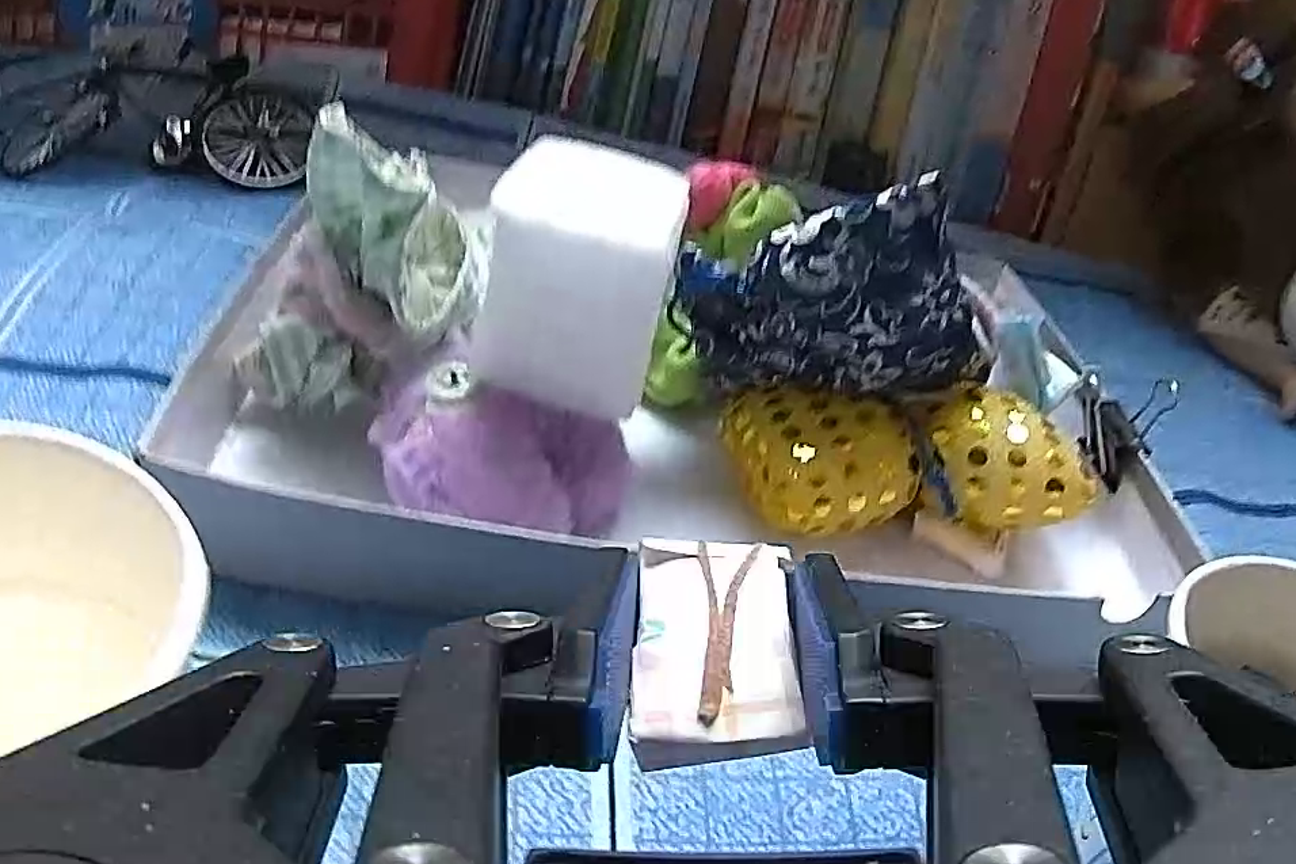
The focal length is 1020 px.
Q: If the paper cup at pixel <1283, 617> were slid sideways to the farther side edge of the photo, which edge would it reach, right or left?
A: left
Q: If I drag the white foam cube at pixel <582, 220> straight away from the paper cup, which way does it move in the image, left or right?
A: left
